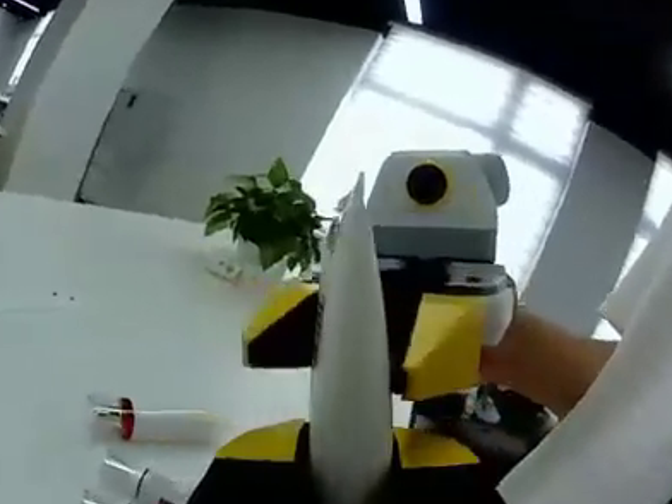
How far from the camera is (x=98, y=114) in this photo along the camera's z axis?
219.0cm

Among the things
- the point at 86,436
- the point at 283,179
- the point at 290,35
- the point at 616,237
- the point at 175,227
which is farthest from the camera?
the point at 290,35

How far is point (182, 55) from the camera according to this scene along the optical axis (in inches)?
113.85

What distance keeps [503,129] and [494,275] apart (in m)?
2.616

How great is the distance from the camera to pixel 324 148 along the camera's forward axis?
8.526 ft

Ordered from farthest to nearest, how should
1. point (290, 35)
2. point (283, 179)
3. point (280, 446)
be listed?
point (290, 35)
point (283, 179)
point (280, 446)

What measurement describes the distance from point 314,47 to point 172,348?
278.1cm

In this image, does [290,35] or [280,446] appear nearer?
[280,446]

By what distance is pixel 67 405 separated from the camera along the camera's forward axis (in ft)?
0.964

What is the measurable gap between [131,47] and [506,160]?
115.36 inches

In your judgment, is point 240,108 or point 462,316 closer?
point 462,316

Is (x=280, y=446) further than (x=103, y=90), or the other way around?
(x=103, y=90)

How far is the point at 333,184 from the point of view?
101.78 inches

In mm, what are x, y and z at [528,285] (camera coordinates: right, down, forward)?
(1339, 228, 2263)

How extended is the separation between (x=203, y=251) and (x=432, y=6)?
2465 mm

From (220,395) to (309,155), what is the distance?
230.5 cm

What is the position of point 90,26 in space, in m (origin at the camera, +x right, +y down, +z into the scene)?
(-1.707, -1.569, 1.708)

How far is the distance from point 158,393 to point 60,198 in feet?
8.827

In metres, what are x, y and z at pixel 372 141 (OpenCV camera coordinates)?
(0.264, -0.799, 2.533)

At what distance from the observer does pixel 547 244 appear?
224.2cm

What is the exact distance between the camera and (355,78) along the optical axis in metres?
2.549

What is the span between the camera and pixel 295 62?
2654 millimetres

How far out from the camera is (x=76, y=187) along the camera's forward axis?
2313 millimetres
